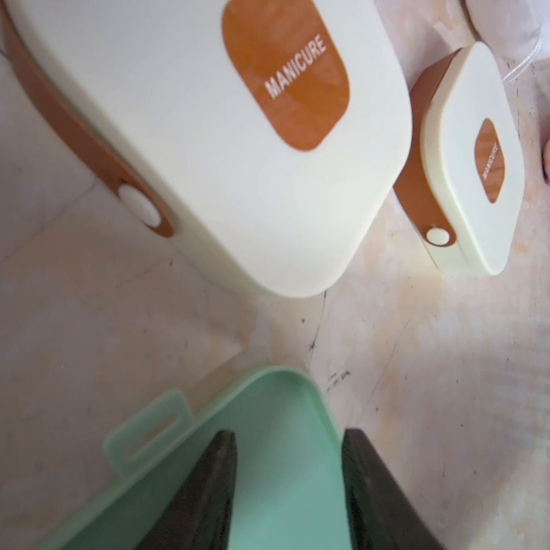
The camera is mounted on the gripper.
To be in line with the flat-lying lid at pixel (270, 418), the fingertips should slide 0.5 centimetres to the left.
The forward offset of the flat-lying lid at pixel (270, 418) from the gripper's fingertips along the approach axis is 1.2 centimetres.
